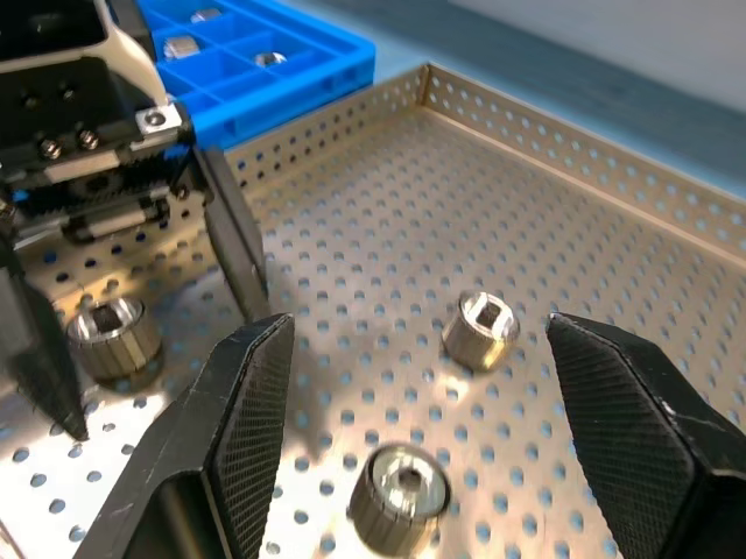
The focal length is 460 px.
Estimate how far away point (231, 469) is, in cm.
6.4
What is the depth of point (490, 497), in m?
0.20
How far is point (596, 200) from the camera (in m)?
0.35
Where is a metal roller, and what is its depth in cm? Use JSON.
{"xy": [400, 500], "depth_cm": 17.4}
